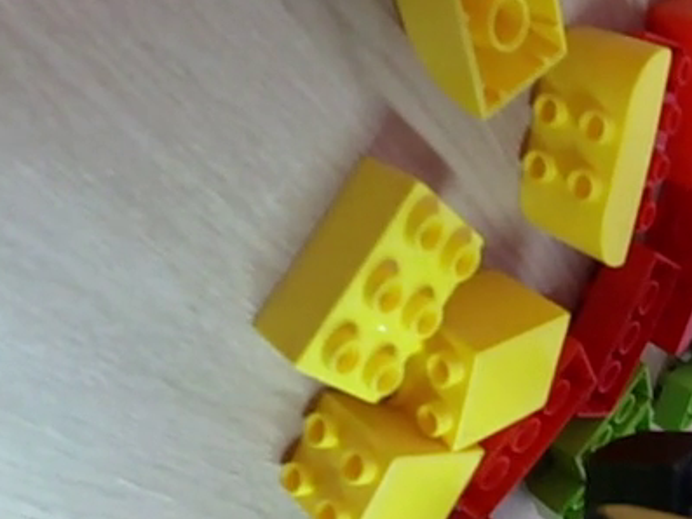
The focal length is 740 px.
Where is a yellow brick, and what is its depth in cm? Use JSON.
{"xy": [368, 286], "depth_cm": 15.4}
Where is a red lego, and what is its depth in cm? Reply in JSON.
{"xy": [513, 451], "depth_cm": 21.8}
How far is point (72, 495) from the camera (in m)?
0.159
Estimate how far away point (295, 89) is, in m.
0.152
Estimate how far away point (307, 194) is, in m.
0.163
